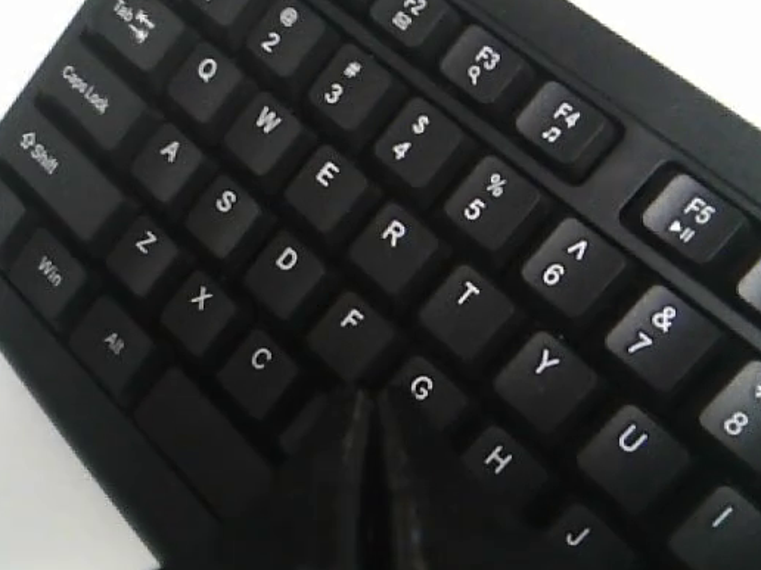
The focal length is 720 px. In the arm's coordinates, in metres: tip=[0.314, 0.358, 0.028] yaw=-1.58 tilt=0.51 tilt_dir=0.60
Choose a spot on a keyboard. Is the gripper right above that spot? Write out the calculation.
Keyboard: at (283, 178)
Spot straight below the gripper: (403, 455)
Gap right in the image: about -0.028 m
Gap up in the image: about 0.056 m
Image right, in the arm's axes = (cos(yaw), sin(yaw)) = (cos(-1.58), sin(-1.58)) = (-0.009, -1.000)
Image up, in the arm's axes = (-sin(yaw), cos(yaw)) = (1.000, -0.009)
Move = gap right * image right + gap up * image up = -0.028 * (-0.009, -1.000) + 0.056 * (1.000, -0.009) = (0.056, 0.027) m
Target = tip + move = (0.314, 0.358) + (0.056, 0.027) = (0.370, 0.385) m
Distance to move = sqrt(0.056^2 + 0.027^2) = 0.062 m
Lined up (within 0.02 m)? 0.062 >= 0.02, so no
